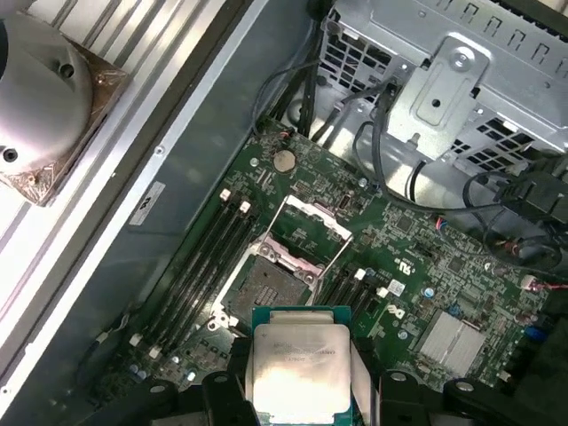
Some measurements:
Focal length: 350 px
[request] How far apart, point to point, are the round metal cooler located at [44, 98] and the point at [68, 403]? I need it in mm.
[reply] 245
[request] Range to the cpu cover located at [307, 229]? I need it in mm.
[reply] 319
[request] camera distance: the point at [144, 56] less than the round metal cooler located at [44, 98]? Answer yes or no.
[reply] no
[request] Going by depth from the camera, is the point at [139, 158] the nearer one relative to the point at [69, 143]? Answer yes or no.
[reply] yes
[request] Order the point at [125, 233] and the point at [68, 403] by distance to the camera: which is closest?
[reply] point at [125, 233]
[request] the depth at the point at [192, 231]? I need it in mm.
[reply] 320
